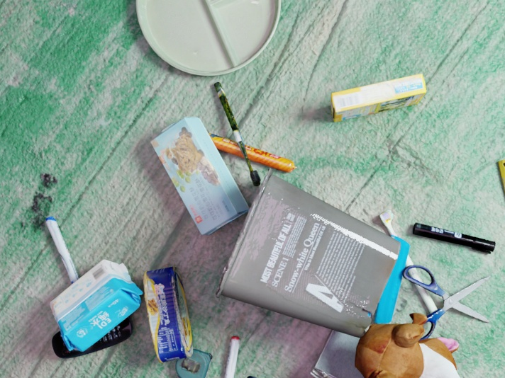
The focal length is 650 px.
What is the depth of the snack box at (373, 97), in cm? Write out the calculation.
Edge pixels: (331, 108), (426, 87)
Real size across the view ≈ 15.0 cm
Apparent size = sqrt((426 - 331)^2 + (108 - 87)^2) = 97 px
Depth = focal length * real size / apparent size = 650 * 15.0 / 97 = 100.5 cm
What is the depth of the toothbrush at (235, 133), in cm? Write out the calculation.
Edge pixels: (215, 82), (258, 186)
Real size across the view ≈ 17.7 cm
Apparent size = sqrt((258 - 215)^2 + (186 - 82)^2) = 113 px
Depth = focal length * real size / apparent size = 650 * 17.7 / 113 = 101.8 cm
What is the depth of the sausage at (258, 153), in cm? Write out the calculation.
Edge pixels: (211, 139), (295, 168)
Real size across the view ≈ 14.3 cm
Apparent size = sqrt((295 - 211)^2 + (168 - 139)^2) = 89 px
Depth = focal length * real size / apparent size = 650 * 14.3 / 89 = 104.4 cm
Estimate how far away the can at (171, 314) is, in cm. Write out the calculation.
Edge pixels: (159, 269), (176, 359)
Real size across the view ≈ 14.5 cm
Apparent size = sqrt((176 - 159)^2 + (359 - 269)^2) = 92 px
Depth = focal length * real size / apparent size = 650 * 14.5 / 92 = 102.4 cm
